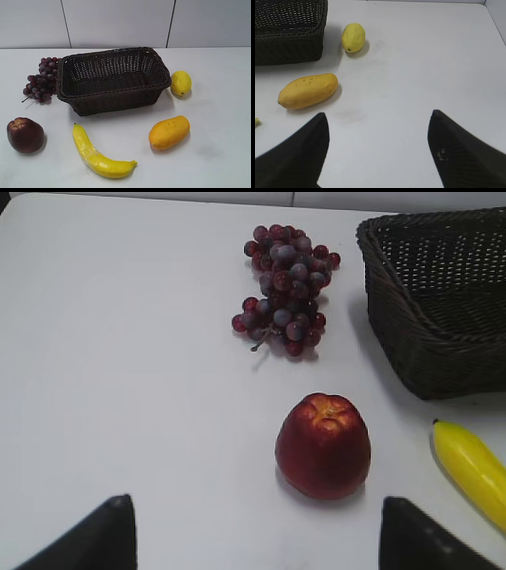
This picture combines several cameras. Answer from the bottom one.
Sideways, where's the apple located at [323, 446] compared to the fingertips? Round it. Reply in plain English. From here, 0.05m to the right.
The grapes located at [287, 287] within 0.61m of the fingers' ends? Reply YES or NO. YES
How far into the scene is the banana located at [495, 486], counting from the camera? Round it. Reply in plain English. The depth is 0.36m.
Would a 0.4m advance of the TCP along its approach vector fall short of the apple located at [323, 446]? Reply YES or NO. NO
